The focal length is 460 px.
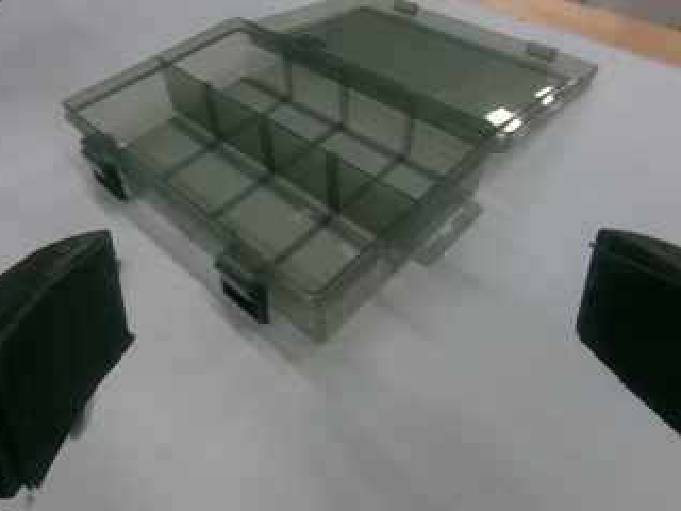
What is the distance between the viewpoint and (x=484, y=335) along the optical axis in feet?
0.66

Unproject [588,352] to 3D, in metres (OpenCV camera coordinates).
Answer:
(0.102, 0.040, 0.195)

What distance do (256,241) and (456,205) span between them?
106 mm

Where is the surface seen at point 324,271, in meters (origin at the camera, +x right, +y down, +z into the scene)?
(-0.008, 0.008, 0.220)

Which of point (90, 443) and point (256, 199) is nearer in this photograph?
point (90, 443)

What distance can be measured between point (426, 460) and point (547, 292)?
9.6 centimetres

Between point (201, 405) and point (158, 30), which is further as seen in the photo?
point (158, 30)

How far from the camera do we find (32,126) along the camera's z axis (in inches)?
12.05

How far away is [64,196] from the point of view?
259 mm

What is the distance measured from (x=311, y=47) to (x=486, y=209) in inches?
5.56

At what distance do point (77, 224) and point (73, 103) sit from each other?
6.7cm

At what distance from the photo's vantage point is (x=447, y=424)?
6.97 inches

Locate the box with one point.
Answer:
[292, 192]

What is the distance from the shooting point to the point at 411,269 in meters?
0.22

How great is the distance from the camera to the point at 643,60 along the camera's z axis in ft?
1.08

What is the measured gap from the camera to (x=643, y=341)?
0.08 meters

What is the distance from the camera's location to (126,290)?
0.22 m

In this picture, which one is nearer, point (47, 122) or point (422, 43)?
point (47, 122)
